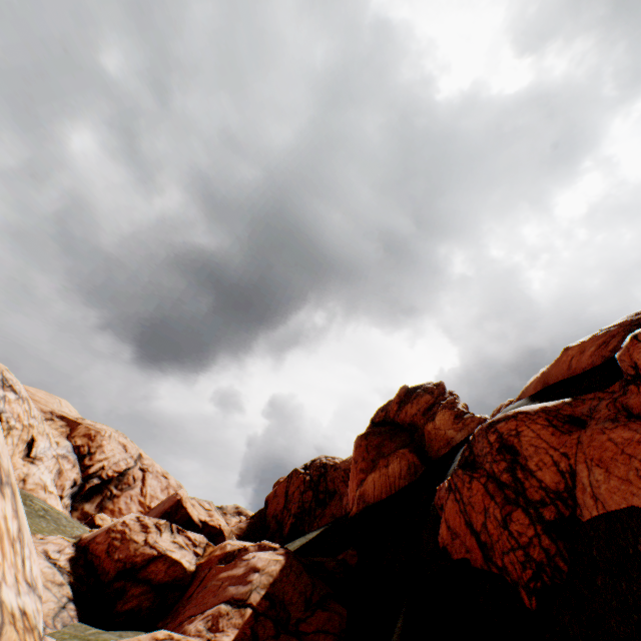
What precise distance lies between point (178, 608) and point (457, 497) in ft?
45.4

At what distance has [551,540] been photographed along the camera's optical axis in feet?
25.2

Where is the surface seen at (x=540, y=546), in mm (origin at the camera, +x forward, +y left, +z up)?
(7695, -5279, -5423)

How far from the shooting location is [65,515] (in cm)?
3409

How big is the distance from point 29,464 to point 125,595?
4055 centimetres

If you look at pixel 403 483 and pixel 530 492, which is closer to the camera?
pixel 530 492

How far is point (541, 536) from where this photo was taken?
7.82 metres

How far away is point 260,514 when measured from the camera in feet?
142

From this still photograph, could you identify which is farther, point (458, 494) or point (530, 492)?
point (458, 494)

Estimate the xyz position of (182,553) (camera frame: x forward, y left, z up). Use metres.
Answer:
(17.66, 7.59, -12.83)

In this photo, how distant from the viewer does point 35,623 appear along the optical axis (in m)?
3.71

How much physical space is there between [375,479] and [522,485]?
55.5 ft

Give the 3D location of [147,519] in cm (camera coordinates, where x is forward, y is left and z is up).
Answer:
(1866, 1006, -1157)

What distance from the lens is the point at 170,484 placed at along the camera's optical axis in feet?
213

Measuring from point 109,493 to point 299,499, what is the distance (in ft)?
123

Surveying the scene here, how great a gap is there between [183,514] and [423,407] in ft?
61.1

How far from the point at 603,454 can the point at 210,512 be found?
2430cm

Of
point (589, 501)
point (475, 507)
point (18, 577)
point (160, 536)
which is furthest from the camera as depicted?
point (160, 536)

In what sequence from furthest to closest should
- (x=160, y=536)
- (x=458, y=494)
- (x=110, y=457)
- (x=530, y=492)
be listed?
(x=110, y=457) > (x=160, y=536) > (x=458, y=494) > (x=530, y=492)

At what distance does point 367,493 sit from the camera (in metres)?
24.1

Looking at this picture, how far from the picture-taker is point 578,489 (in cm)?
793

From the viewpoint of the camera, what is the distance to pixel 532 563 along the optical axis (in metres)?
7.58
